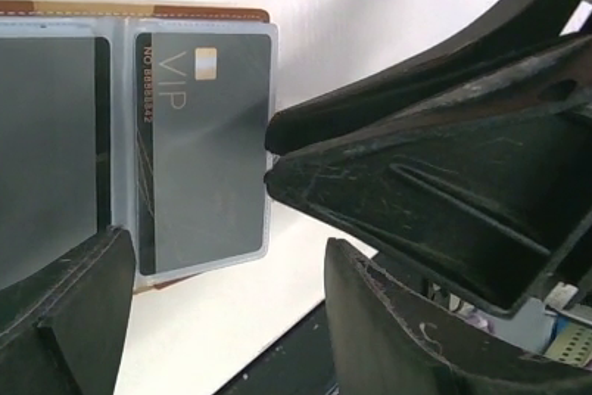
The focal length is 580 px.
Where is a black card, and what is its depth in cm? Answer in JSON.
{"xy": [203, 83], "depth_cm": 20.9}
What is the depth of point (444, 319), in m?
0.090
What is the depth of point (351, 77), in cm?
28.9
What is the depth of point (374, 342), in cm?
8.8
